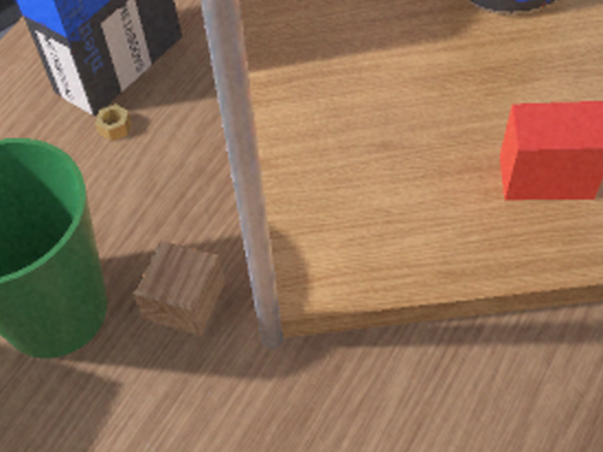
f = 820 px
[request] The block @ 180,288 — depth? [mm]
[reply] The block @ 180,288 appears at a camera distance of 407mm.
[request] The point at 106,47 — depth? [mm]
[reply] The point at 106,47 appears at a camera distance of 503mm.
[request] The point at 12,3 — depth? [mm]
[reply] The point at 12,3 appears at a camera distance of 1843mm.
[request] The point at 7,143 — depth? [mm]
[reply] The point at 7,143 appears at a camera distance of 387mm.
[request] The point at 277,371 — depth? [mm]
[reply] The point at 277,371 appears at a camera distance of 408mm.
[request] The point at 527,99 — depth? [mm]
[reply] The point at 527,99 appears at a camera distance of 487mm.
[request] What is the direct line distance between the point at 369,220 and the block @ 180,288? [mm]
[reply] The block @ 180,288 lies at a distance from the point at 369,220 of about 107mm.
